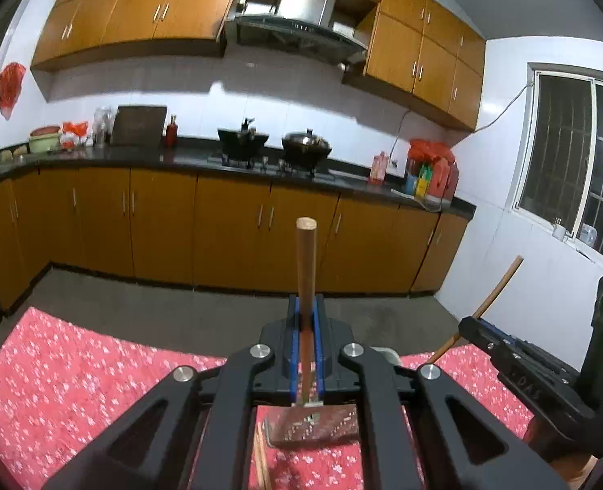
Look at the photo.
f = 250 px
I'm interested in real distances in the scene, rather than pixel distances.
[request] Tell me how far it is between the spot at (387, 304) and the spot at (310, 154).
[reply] They're about 1.21 m apart.
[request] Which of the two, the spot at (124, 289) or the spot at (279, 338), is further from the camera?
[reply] The spot at (124, 289) lies farther out.
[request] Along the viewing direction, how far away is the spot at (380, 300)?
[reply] I'd say 1.81 m.
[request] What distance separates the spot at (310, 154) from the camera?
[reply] About 1.44 m from the camera.
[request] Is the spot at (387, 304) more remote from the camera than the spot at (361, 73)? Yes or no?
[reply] Yes
